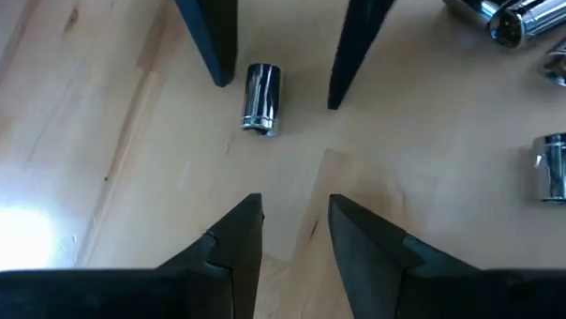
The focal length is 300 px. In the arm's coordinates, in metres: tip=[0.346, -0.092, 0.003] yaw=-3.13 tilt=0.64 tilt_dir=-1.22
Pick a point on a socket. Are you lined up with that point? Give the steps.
Socket: pixel (261, 98)
Spot straight below the gripper: (302, 208)
Offset right in the picture ≈ -0.014 m
Offset up in the picture ≈ 0.044 m
Picture right, in the arm's axes = (cos(yaw), sin(yaw)) = (cos(-3.13), sin(-3.13)) = (-1.000, -0.012)
Picture up, in the arm's axes = (-sin(yaw), cos(yaw)) = (0.012, -1.000)
Move = offset right × picture right + offset up × picture up = -0.014 × (-1.000, -0.012) + 0.044 × (0.012, -1.000) = (0.015, -0.044) m
New position = tip + move = (0.346, -0.092) + (0.015, -0.044) = (0.361, -0.136) m
Length of the move = √(0.015² + (-0.044)²) = 0.046 m
Lined up (within 0.02 m)? 0.046 ≥ 0.02, so no
